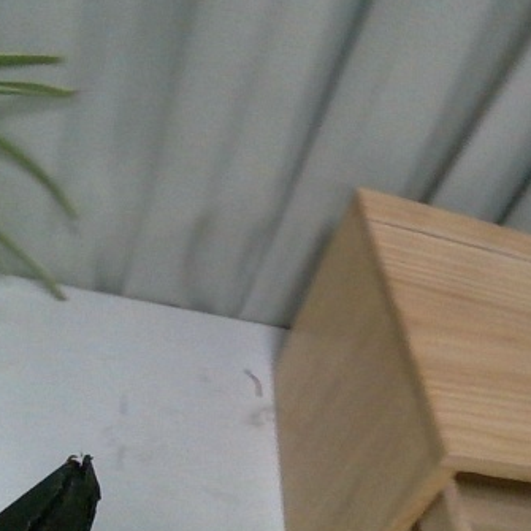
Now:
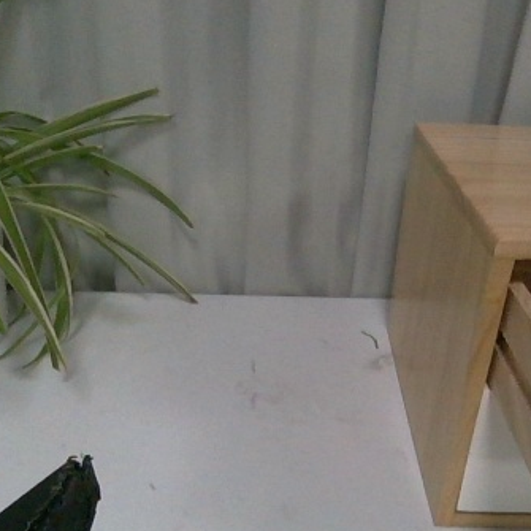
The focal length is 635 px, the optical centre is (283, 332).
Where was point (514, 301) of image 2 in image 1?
[442, 504]
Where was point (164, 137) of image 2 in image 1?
[58, 112]
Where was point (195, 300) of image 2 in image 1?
[63, 296]
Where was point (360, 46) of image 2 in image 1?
[315, 77]
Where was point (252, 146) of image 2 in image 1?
[165, 150]
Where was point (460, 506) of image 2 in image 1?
out of view
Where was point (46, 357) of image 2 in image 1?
out of view
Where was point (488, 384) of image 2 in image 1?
out of view
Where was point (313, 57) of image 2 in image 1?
[259, 74]
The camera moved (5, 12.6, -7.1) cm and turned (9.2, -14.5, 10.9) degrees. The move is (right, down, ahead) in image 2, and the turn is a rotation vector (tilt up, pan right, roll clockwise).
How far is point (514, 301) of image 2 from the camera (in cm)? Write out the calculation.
Match in image 1: (442, 504)
Lens distortion: small
Corrected for the turn = (442, 504) rotated by (-9.2, 14.5, -10.9) degrees = (692, 590)
Disparity in y = 590 − 301 = 289 px
Pixels from centre = 590 − 332 = 258 px
Depth = (focal length × move down − pixels from centre × move ahead) ÷ disparity = (635 × 12.6 − 258 × (-7.1)) ÷ 289 = (8001 − (-1831.8)) ÷ 289 = 9832.8 ÷ 289 = 34.0 cm
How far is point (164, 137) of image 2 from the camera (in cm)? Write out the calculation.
Match in image 1: (58, 112)
Lens distortion: small
Corrected for the turn = (58, 112) rotated by (-9.2, 14.5, -10.9) degrees = (207, 257)
Disparity in y = 257 − 137 = 120 px
Pixels from centre = 257 − 332 = -75 px
Depth = (focal length × move down − pixels from centre × move ahead) ÷ disparity = (635 × 12.6 − (-75) × (-7.1)) ÷ 120 = (8001 − 532.5) ÷ 120 = 7468.5 ÷ 120 = 62.2 cm
